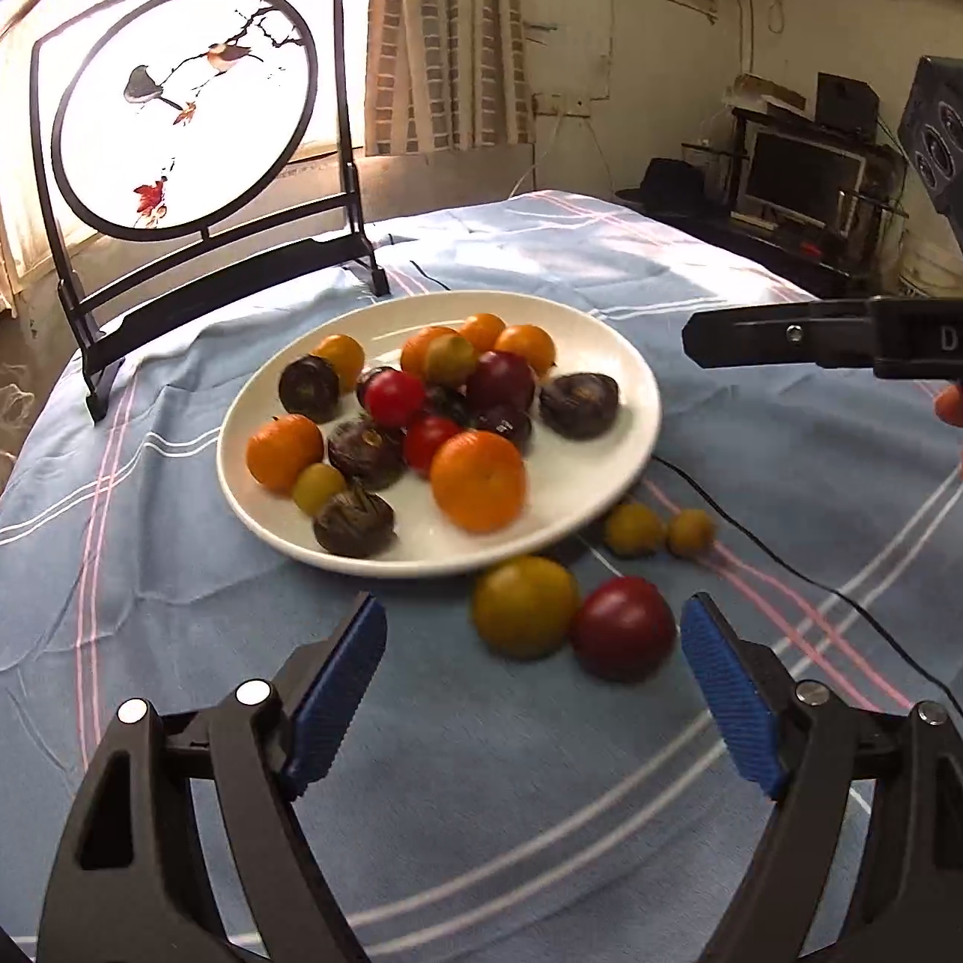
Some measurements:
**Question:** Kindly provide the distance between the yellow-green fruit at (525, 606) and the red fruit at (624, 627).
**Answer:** It's about 3.6 centimetres.

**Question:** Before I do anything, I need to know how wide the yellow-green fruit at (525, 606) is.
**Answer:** It measures about 3.7 centimetres.

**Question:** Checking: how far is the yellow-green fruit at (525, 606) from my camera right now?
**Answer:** 15.9 centimetres from the camera.

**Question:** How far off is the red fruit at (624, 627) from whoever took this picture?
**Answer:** 15.1 centimetres or so.

